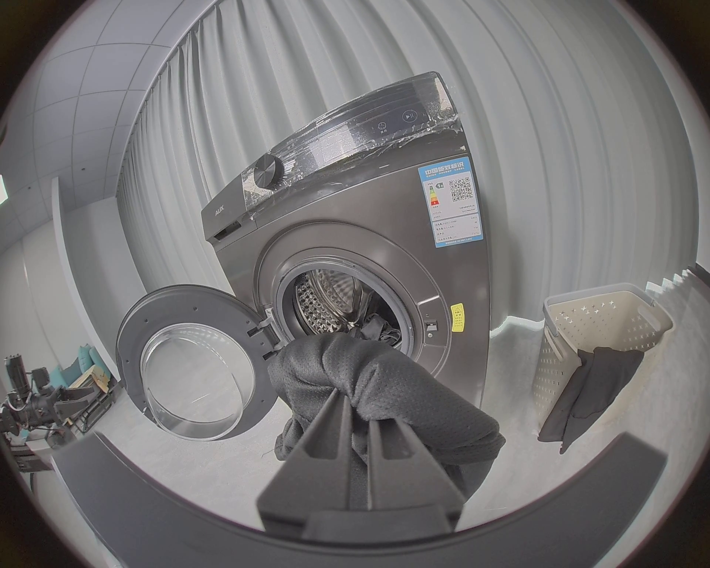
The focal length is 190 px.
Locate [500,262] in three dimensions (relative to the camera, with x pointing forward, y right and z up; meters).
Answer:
(0.681, 0.600, 0.087)

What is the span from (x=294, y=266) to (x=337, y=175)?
0.19 m

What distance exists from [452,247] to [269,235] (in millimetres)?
321

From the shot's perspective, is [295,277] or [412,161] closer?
[412,161]

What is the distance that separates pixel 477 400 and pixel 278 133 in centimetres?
124.4

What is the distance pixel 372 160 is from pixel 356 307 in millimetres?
559

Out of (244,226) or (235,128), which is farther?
(235,128)

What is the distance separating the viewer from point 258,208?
1.063 feet

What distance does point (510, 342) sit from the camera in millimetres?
702

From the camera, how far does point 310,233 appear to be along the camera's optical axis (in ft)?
1.07

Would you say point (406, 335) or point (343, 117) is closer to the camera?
point (343, 117)

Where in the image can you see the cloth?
(393, 385)

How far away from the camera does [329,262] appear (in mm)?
334

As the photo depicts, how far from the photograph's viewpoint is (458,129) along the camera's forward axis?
6.93 inches

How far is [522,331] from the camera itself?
719 mm

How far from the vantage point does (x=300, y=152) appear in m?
0.26

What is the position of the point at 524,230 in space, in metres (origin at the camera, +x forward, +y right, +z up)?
(0.624, 0.703, 0.221)

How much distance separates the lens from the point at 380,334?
23.44 inches
